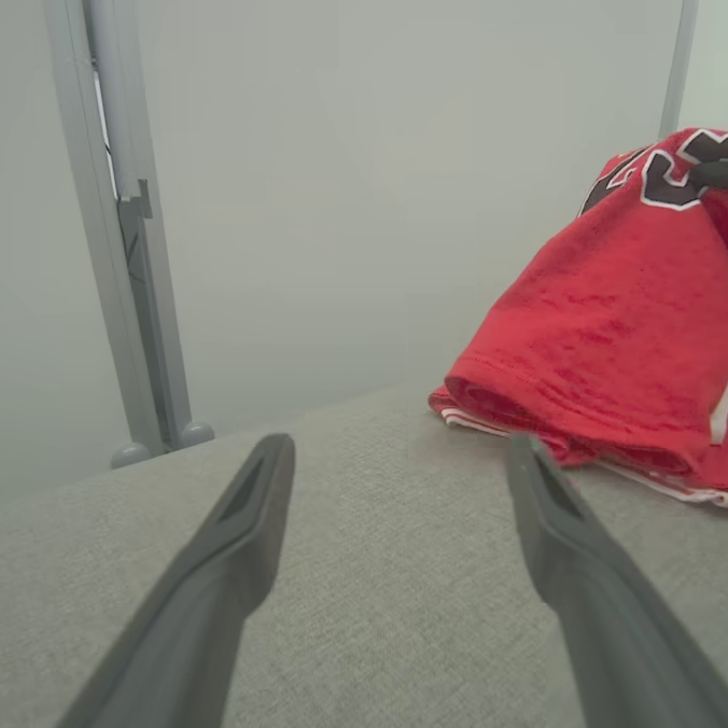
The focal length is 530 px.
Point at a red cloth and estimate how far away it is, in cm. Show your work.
Position in the image: (626, 330)
Opposite edges: (601, 460), (688, 130)
Size in the image = √((688 - 601)² + (460 - 130)²) = 341 px
True size ≈ 19.7 cm
Distance from the camera = focal length × true size / size in the image = 530 × 19.7 / 341 = 30.6 cm
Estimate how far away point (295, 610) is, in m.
0.196
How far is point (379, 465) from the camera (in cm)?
29.6
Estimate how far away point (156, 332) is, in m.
0.518
